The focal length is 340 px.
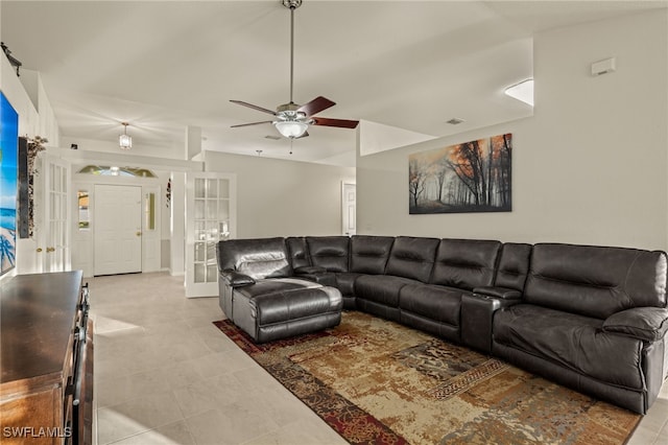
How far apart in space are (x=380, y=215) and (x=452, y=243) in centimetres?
177

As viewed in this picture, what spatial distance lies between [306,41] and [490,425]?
137 inches

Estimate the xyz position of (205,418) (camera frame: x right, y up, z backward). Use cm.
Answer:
(-79, -121, -210)

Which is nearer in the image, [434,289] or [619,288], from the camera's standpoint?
[619,288]

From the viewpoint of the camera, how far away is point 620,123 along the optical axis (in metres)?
2.94

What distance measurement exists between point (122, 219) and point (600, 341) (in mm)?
8383

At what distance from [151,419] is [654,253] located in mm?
3666

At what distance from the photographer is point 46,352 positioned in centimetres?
105

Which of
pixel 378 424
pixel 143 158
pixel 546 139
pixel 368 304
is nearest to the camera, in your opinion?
pixel 378 424

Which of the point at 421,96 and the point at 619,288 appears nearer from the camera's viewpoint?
the point at 619,288

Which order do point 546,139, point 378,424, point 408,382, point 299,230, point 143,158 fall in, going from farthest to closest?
point 299,230, point 143,158, point 546,139, point 408,382, point 378,424

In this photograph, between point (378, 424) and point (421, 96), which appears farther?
point (421, 96)

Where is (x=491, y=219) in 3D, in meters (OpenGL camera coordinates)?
(1.80, 0.03, -3.91)

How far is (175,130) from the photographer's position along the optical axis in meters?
6.38

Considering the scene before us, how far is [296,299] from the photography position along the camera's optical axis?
11.1ft

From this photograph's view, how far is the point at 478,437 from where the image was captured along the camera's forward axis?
1896mm

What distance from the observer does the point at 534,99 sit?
352 centimetres

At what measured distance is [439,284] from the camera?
3.83 m

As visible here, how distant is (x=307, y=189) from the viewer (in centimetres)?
742

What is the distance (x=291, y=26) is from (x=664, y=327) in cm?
350

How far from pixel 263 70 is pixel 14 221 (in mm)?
2775

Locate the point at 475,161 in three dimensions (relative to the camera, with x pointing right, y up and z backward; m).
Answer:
(1.67, 0.72, -4.02)

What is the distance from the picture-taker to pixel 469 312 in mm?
3021
